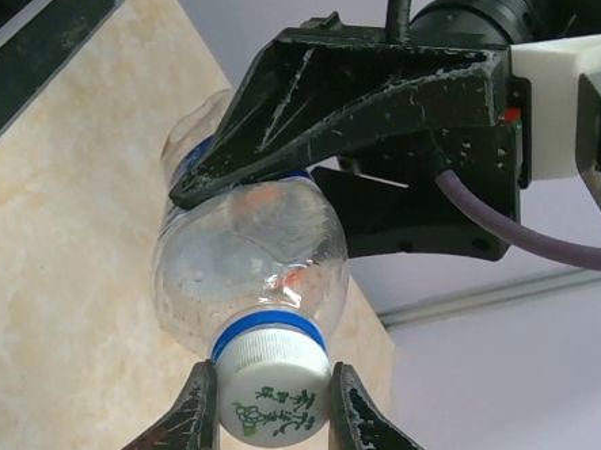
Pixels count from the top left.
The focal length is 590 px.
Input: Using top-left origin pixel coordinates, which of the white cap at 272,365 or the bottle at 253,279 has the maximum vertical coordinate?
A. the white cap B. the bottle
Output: A
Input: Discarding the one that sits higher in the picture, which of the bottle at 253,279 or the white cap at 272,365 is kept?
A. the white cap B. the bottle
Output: A
